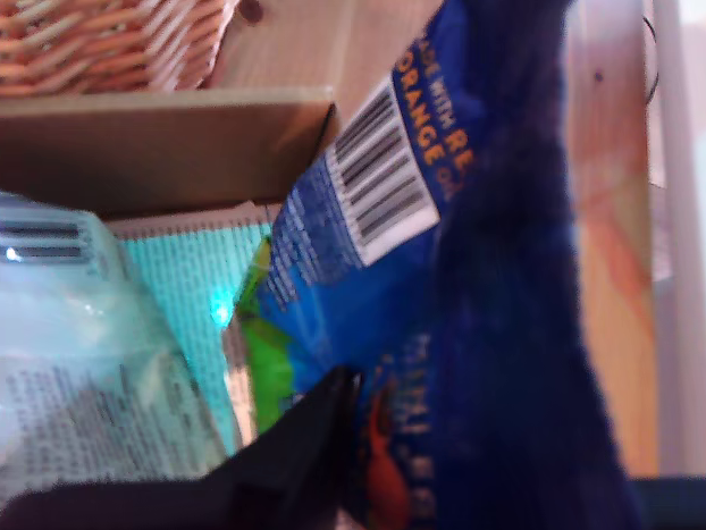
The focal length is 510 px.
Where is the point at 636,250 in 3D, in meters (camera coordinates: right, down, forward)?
(0.142, -0.007, 0.257)

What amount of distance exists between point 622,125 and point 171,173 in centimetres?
23.8

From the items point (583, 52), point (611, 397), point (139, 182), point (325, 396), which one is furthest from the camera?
point (583, 52)

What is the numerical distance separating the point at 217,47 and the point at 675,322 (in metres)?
0.246

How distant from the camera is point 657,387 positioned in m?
0.236

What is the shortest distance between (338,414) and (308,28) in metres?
0.192

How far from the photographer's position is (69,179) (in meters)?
0.162

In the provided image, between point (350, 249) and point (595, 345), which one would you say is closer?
point (350, 249)

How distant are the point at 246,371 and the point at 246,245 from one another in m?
0.048

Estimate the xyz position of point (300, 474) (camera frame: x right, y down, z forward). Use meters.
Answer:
(-0.009, 0.034, 0.084)

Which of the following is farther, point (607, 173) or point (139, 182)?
point (607, 173)

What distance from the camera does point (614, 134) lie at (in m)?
0.276

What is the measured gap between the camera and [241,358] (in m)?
0.180

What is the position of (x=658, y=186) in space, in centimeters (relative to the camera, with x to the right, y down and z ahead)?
(16.3, -4.2, 27.4)

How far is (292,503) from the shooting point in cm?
7.9

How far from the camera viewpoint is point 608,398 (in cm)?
22.6

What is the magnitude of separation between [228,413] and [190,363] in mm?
21

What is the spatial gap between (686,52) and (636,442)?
0.757 feet

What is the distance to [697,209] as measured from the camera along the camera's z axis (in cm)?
26.8

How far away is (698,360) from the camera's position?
0.804 feet

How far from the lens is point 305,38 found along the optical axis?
0.776 feet

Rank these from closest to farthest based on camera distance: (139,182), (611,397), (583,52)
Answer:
(139,182) < (611,397) < (583,52)
